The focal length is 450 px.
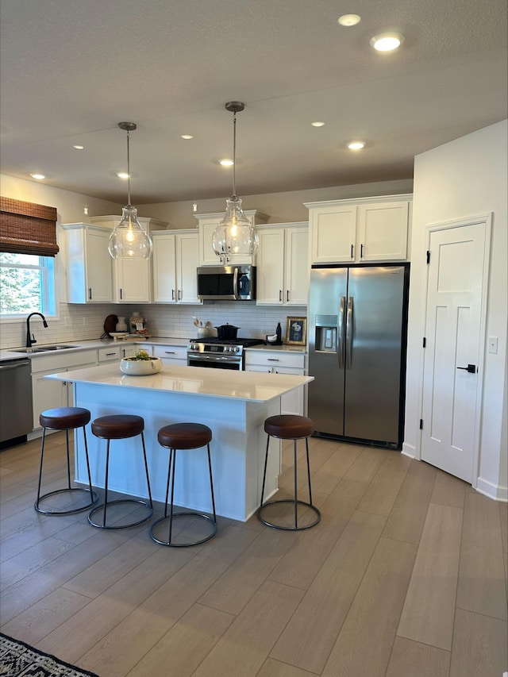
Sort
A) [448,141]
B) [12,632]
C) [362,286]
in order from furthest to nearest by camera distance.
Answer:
[362,286] > [448,141] > [12,632]

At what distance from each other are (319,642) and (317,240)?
147 inches

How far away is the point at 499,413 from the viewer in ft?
11.2

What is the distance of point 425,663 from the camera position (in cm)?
189

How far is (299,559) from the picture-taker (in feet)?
8.61

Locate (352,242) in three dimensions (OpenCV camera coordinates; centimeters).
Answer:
(101, -98, 465)

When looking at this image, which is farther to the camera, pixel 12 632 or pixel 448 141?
pixel 448 141

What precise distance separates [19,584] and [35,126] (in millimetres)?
3144

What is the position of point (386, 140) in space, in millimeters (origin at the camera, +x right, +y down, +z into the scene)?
(1087, -1633, 3738)

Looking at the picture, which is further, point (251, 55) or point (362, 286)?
point (362, 286)

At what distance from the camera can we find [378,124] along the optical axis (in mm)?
3400

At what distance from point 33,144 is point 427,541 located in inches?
170

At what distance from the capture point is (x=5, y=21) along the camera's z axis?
2.13m

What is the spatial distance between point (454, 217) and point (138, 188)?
3.66 metres

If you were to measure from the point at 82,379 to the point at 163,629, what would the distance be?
1.76 meters

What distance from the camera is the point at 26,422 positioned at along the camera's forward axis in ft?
15.1

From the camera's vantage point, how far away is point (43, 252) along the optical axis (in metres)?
5.33

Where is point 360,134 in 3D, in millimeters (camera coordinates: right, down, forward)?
(849, -1623, 3615)

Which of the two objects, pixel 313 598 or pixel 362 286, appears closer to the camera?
pixel 313 598

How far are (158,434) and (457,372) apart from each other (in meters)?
2.48

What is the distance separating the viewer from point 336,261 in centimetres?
475

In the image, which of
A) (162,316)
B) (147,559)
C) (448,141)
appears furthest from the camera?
(162,316)

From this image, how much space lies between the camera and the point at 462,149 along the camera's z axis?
3.66m
